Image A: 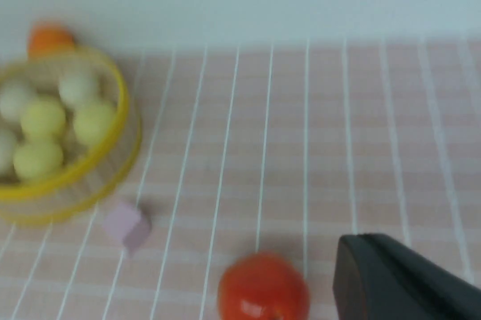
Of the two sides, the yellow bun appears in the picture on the left.
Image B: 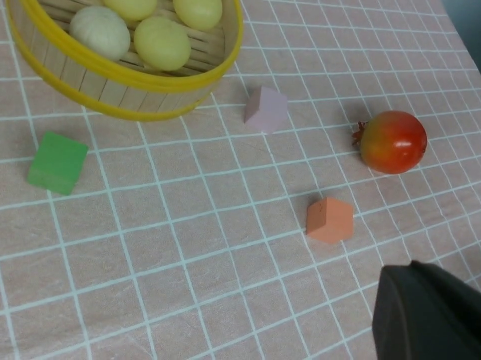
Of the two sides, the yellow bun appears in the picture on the left.
